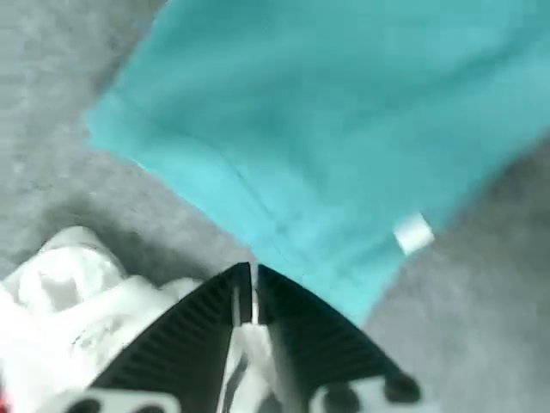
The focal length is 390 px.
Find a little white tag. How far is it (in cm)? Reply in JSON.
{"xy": [412, 233], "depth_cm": 18.1}
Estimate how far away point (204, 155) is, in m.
0.18
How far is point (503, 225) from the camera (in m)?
0.18
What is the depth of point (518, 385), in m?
0.20
